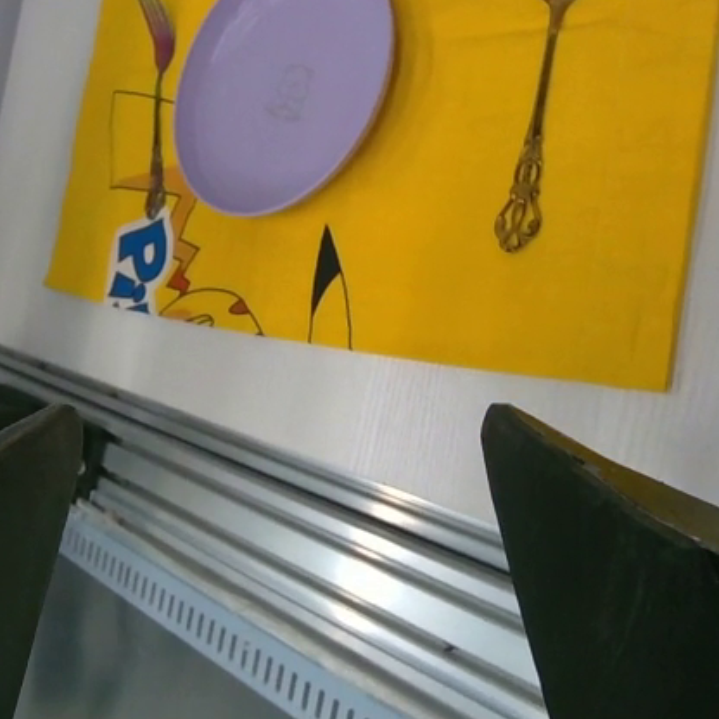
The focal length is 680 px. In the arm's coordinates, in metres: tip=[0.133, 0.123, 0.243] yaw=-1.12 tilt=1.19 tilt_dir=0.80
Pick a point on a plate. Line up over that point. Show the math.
Plate: at (287, 66)
Going straight down, the gripper lands at: (593, 431)
Gap right in the picture ≈ -0.190 m
Gap up in the picture ≈ 0.262 m
Picture right, in the arm's axes = (cos(yaw), sin(yaw)) = (cos(-1.12), sin(-1.12)) = (0.436, -0.900)
Picture up, in the arm's axes = (-sin(yaw), cos(yaw)) = (0.900, 0.436)
Move = gap right * picture right + gap up * picture up = -0.190 * (0.436, -0.900) + 0.262 * (0.900, 0.436) = (0.153, 0.285) m
Goal = tip + move = (0.133, 0.123) + (0.153, 0.285) = (0.286, 0.408) m
Distance to move = sqrt(0.153^2 + 0.285^2) = 0.323 m
Lined up to begin with (within 0.02 m)? 0.323 >= 0.02, so no
